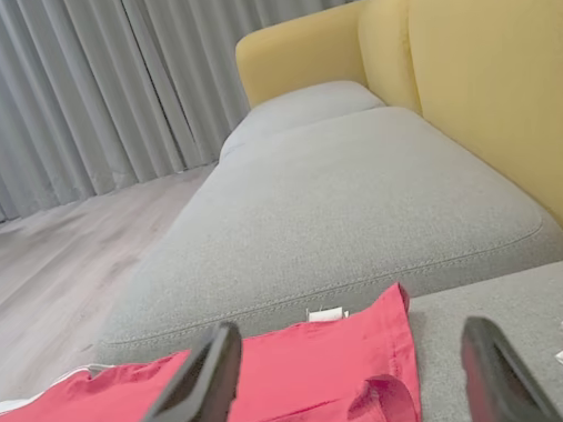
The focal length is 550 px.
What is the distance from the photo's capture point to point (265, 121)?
199.5cm

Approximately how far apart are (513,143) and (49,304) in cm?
164.7

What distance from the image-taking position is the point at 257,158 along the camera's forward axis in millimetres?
1209

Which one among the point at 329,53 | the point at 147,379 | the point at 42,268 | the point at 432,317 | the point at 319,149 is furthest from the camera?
the point at 329,53

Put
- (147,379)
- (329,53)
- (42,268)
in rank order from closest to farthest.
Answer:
(147,379)
(42,268)
(329,53)

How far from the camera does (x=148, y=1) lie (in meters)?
3.536

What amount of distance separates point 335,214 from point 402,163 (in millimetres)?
201

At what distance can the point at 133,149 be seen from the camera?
3764 millimetres

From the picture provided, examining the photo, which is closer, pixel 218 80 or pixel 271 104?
pixel 271 104

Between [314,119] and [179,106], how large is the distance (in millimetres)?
2136

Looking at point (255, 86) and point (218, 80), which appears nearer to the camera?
point (255, 86)

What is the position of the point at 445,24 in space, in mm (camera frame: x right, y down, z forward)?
(311, -347, 1057)

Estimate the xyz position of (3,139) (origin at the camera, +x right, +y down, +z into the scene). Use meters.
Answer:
(-1.752, -0.438, 3.785)

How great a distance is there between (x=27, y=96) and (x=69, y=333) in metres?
2.558

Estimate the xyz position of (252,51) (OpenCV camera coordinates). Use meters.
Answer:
(-0.127, -0.757, 2.808)

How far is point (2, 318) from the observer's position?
1.915m

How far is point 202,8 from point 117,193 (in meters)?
1.254

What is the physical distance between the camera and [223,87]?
11.924ft

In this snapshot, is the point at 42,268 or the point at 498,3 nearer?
the point at 498,3

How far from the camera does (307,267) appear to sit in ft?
1.940

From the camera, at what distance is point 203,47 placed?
3.584 meters

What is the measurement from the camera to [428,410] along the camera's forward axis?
260 mm

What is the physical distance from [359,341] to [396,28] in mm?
1428
